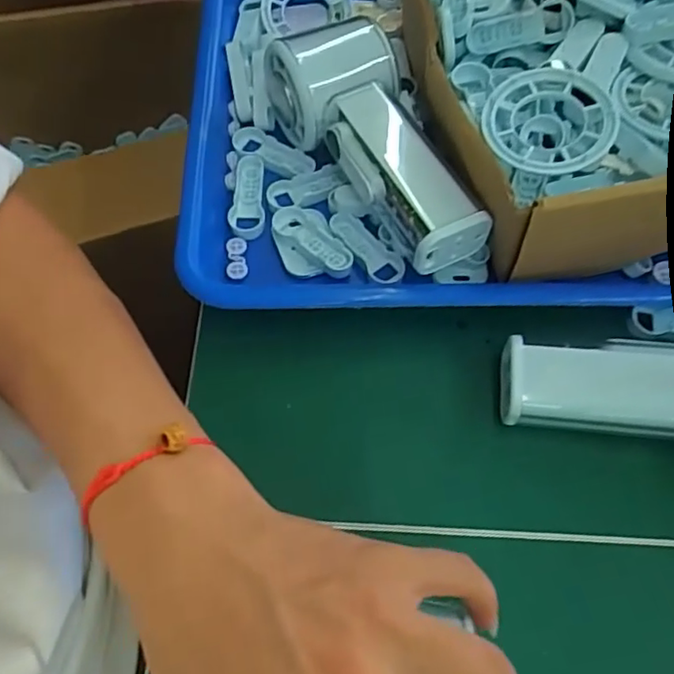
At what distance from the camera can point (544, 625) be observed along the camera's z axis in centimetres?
38.4

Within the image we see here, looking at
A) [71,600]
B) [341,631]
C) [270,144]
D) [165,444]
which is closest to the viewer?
[341,631]

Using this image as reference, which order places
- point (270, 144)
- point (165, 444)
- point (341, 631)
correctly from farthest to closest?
point (270, 144), point (165, 444), point (341, 631)

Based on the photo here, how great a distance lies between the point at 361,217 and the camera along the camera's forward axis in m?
0.321

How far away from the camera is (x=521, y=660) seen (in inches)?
14.81

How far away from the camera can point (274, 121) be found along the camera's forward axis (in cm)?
35.0

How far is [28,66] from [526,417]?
28.81 inches

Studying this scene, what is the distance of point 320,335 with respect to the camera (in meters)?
0.307

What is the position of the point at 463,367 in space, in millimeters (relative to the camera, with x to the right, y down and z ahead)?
(64, 15, 305)

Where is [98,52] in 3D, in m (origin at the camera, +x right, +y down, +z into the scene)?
(-0.289, -0.345, 0.731)

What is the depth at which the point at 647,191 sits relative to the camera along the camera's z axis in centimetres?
24.1

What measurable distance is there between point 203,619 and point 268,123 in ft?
0.877

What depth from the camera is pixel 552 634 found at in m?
0.381

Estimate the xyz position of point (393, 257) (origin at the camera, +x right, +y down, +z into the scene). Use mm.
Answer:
(29, -41, 313)

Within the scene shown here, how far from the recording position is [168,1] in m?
0.727

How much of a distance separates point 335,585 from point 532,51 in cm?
26.7

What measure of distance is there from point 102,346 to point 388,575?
0.134 metres

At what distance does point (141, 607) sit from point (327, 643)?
0.196 ft

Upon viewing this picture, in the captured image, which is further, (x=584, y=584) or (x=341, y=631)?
(x=584, y=584)

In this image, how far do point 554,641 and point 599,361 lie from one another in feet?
0.696

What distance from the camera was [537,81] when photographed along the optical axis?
0.898ft

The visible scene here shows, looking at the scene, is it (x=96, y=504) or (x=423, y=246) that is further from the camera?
(x=423, y=246)

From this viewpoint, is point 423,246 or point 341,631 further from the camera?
point 423,246
